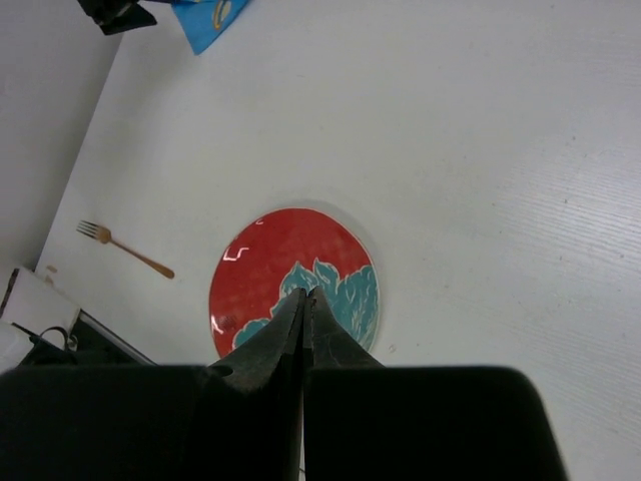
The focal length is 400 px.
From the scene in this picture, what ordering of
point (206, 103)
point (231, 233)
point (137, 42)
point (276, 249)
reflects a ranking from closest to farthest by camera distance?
point (276, 249), point (231, 233), point (206, 103), point (137, 42)

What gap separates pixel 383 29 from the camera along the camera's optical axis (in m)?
0.46

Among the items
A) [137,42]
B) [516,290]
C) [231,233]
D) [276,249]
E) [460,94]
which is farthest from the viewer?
[137,42]

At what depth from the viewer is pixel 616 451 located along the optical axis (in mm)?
309

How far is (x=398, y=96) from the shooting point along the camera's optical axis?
43.4cm

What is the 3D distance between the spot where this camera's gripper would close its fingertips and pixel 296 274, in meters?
0.30

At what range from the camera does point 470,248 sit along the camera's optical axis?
1.244ft

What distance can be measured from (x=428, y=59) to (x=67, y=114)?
607mm

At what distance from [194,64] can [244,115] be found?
14.3cm

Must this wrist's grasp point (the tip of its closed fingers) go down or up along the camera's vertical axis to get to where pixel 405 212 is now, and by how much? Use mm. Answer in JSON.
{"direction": "up", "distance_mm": 51}

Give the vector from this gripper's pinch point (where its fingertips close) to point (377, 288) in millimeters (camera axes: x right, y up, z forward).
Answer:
(58, -24, 237)

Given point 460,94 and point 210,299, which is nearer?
point 460,94

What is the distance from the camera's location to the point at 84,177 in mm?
663

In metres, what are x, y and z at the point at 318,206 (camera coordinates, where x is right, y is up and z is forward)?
(-0.004, 0.042, 0.457)

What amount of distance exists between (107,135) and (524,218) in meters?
0.64

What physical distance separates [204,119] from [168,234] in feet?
0.56

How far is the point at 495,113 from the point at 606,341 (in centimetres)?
22.7

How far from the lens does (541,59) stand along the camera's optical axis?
375 millimetres

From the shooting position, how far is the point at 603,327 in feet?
1.06

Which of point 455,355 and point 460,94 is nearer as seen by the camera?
point 455,355

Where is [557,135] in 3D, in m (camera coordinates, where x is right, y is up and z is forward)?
(0.216, 0.099, 0.360)

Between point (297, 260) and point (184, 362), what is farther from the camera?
point (184, 362)

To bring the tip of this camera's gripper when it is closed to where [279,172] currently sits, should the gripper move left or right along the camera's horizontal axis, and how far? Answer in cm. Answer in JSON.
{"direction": "left", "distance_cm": 4.7}

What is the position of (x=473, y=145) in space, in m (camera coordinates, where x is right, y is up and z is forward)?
(0.150, 0.097, 0.391)

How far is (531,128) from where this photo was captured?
37.0 centimetres

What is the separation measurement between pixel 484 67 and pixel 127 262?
0.53 metres

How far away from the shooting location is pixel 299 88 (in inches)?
19.47
